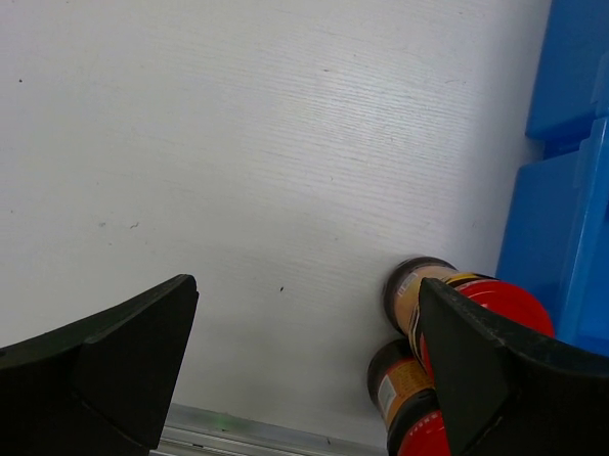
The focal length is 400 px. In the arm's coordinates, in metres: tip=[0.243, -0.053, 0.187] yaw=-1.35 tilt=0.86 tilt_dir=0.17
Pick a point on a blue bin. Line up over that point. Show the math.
Blue bin: at (578, 244)
Going straight down, the gripper lands at: (302, 256)
Error right in the image ≈ 0.151 m
Error up in the image ≈ 0.012 m
Image right, in the arm's axes = (cos(yaw), sin(yaw)) = (cos(-1.35), sin(-1.35)) = (0.219, -0.976)
Image up, in the arm's axes = (-sin(yaw), cos(yaw)) = (0.976, 0.219)
Move = error right × image right + error up × image up = 0.151 × (0.219, -0.976) + 0.012 × (0.976, 0.219) = (0.045, -0.145) m
Goal = tip + move = (0.243, -0.053) + (0.045, -0.145) = (0.288, -0.198) m
Length of the move = √(0.045² + (-0.145)²) = 0.152 m
Lined up before the move (within 0.02 m)? 0.152 ≥ 0.02, so no
